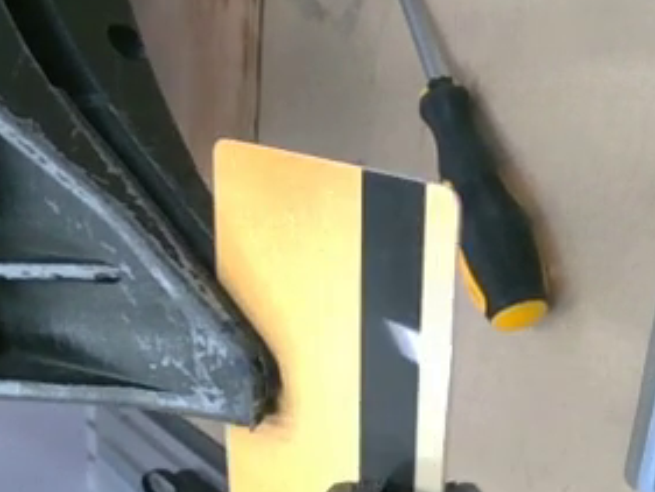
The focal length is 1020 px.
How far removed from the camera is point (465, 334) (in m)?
0.411

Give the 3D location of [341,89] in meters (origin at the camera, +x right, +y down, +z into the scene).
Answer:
(0.008, -0.073, 0.486)

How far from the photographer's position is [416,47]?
16.93 inches

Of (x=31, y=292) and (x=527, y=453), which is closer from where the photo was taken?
(x=31, y=292)

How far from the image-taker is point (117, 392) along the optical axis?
181 mm

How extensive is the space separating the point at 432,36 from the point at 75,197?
0.265 m

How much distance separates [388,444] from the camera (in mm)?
150

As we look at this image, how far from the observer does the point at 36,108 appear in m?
0.182

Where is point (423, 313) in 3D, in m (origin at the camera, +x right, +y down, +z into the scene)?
(0.014, 0.010, 0.142)

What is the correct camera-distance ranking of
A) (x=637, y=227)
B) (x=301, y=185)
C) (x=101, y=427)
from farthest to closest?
1. (x=101, y=427)
2. (x=637, y=227)
3. (x=301, y=185)

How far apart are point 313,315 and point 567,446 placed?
0.753 ft

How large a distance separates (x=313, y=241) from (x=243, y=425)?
3.4 cm

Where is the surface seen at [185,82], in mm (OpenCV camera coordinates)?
(-83, -95, 620)

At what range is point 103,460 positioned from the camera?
0.845m

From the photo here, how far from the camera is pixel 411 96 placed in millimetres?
434

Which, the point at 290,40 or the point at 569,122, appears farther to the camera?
the point at 290,40

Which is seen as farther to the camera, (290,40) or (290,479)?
(290,40)

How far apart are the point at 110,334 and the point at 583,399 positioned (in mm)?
216

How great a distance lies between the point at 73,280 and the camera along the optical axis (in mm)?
187

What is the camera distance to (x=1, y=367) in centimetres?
20.0

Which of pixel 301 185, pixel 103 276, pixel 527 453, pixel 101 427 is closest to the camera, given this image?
pixel 301 185

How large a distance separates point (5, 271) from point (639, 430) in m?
0.214

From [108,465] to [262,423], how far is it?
2.299 ft
